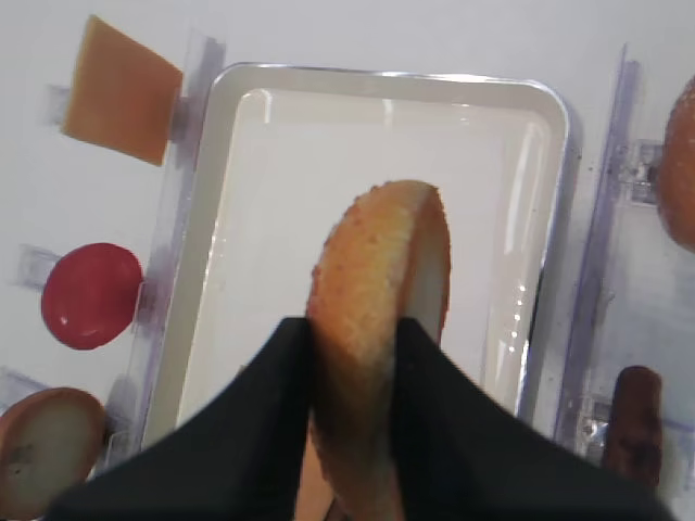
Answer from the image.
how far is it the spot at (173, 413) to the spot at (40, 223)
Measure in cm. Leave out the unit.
22.5
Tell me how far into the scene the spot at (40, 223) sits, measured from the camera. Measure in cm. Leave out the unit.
49.3
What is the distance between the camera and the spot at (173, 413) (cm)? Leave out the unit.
41.4
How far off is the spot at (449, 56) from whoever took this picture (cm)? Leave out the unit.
35.6
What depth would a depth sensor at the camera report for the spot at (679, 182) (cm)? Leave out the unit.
23.3
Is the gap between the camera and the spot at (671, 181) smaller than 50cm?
yes
